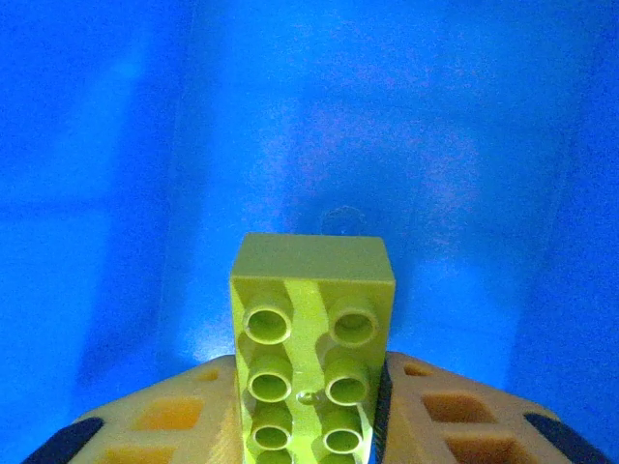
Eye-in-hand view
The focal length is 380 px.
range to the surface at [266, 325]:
7.7 cm.
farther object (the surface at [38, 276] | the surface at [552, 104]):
The surface at [552, 104].
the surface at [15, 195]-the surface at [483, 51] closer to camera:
The surface at [15, 195].
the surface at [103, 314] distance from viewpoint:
11.2 cm.
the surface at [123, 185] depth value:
11.0 cm.
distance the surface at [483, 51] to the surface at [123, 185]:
11.5 cm.
